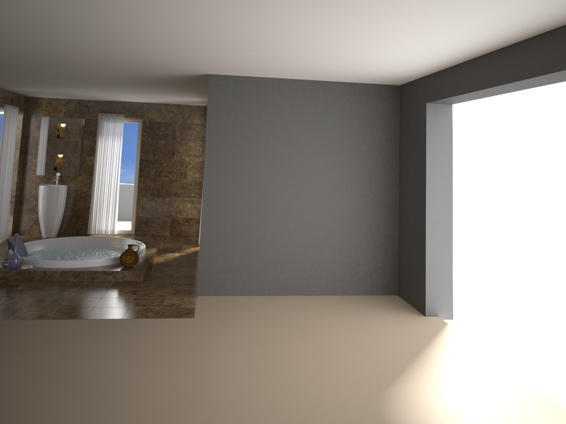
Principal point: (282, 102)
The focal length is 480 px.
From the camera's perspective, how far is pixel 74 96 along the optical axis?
335 inches

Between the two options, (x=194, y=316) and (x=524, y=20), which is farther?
(x=194, y=316)

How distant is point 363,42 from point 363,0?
1031mm

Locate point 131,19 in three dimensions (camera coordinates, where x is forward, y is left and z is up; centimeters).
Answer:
(337, 107, 59)

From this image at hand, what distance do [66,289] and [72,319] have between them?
1039 millimetres

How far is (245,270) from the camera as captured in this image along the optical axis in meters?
5.40

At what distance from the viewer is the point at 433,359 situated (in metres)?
3.84

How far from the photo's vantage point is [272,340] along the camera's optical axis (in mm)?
4097

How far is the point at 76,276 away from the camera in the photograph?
571cm

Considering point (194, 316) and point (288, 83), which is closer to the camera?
point (194, 316)

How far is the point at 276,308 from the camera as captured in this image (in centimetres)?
496

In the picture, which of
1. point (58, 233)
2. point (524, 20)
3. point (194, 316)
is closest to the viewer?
point (524, 20)

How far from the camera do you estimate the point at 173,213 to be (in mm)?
9024

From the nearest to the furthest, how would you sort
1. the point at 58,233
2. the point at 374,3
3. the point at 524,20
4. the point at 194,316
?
the point at 374,3
the point at 524,20
the point at 194,316
the point at 58,233

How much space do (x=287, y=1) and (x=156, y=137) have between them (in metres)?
6.83

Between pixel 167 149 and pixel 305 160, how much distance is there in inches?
169

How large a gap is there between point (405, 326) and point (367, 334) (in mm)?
475

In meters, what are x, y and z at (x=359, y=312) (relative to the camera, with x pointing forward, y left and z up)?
(4.93, -0.79, -2.18)

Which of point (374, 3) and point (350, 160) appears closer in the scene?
point (374, 3)

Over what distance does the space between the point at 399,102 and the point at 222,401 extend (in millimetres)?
3849

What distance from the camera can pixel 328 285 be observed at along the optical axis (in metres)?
5.51

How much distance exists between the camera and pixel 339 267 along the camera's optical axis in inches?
219

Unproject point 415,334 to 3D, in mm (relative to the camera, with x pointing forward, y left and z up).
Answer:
(4379, -1219, -2130)
